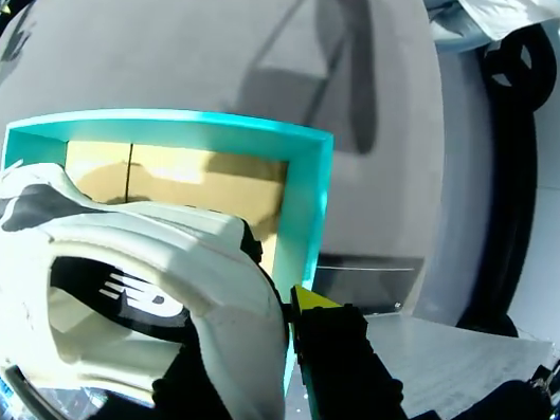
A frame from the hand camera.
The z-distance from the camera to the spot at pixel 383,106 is 28.8 cm.
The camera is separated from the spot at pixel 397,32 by 27.4 cm.
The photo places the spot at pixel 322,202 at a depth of 14.9 cm.
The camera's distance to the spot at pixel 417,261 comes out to 33.0 cm.
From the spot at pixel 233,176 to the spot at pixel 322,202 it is 15.0 cm.
